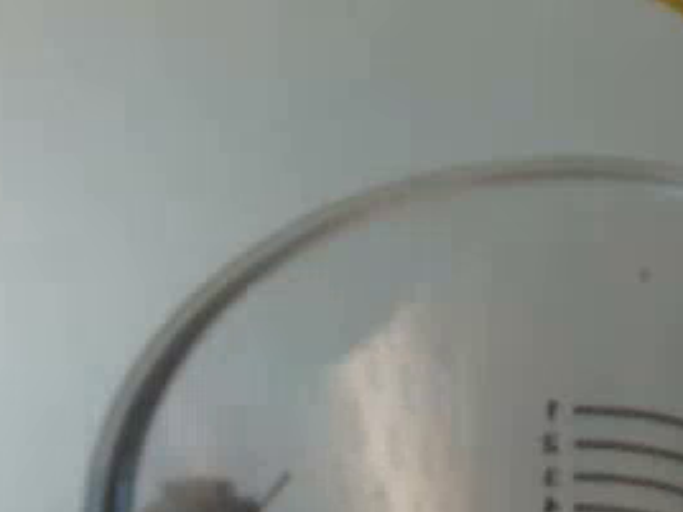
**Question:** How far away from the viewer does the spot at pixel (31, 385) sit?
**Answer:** 36.4 inches

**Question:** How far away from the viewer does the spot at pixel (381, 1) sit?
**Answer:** 34.0 inches

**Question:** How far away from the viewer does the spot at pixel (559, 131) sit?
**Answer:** 36.1 inches

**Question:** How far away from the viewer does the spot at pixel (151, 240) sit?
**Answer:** 35.6 inches

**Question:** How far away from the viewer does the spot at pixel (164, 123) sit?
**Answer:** 34.4 inches

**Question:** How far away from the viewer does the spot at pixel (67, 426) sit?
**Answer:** 37.1 inches

